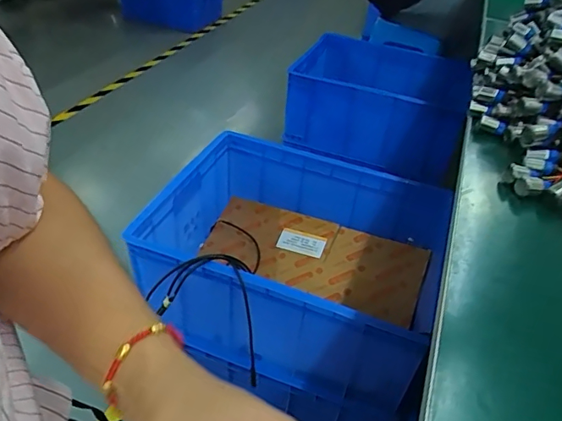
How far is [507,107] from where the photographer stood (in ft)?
1.89

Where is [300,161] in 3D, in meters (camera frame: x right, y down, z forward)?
(0.041, -0.105, 1.029)

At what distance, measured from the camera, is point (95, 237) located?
0.34 m

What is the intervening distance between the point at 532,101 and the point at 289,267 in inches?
22.10

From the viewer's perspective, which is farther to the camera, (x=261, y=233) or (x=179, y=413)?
(x=261, y=233)

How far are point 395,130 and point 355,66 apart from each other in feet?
1.01

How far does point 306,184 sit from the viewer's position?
1058 mm

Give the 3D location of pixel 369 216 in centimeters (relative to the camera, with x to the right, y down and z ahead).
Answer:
(19.4, 1.4, 104.2)

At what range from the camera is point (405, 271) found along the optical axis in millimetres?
942

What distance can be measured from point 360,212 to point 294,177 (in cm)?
16.5

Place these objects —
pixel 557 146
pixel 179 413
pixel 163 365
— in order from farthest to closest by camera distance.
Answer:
pixel 557 146 > pixel 163 365 > pixel 179 413

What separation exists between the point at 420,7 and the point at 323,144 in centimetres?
78.2

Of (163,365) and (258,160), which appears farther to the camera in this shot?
(258,160)

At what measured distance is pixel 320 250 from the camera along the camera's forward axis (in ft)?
3.24

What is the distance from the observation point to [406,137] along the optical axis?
4.572 ft

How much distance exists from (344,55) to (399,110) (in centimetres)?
34.4

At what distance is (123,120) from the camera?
7.478 feet

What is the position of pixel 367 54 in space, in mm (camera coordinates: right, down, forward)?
(280, -504, 1535)

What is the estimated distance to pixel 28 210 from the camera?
30.1 cm

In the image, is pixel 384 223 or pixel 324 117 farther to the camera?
pixel 324 117

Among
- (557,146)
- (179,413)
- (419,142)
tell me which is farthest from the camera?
(419,142)

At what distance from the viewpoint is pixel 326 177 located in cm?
102.4

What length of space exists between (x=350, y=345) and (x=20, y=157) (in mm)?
601
